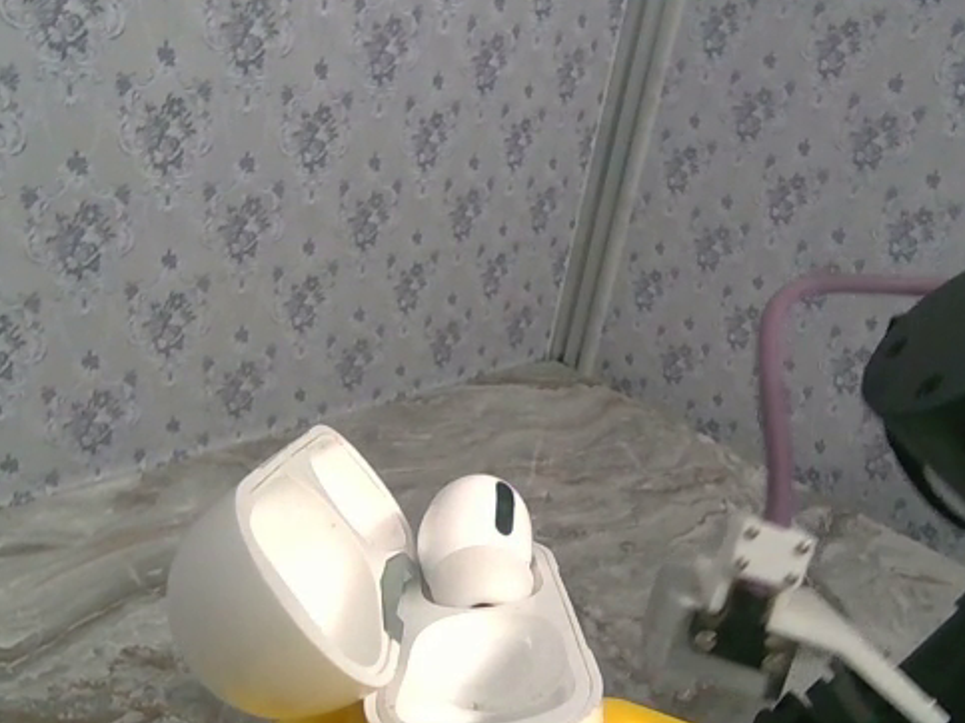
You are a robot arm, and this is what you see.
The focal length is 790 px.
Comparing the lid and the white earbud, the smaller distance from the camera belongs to the lid.
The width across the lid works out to 0.02 meters.
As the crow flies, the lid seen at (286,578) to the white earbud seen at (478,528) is 0.03 meters.
